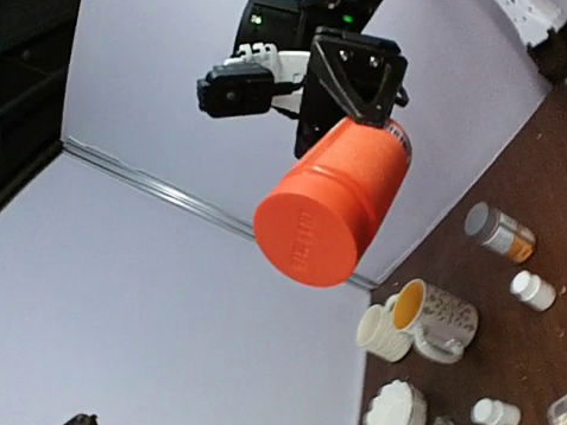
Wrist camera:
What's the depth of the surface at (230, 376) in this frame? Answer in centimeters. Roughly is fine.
77 cm
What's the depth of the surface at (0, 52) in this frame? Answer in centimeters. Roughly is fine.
197 cm
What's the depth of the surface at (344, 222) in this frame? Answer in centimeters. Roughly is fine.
16 cm
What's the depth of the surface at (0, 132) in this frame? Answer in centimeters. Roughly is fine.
216 cm
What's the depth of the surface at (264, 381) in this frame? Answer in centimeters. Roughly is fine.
80 cm
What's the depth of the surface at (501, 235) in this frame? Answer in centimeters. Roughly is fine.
51 cm
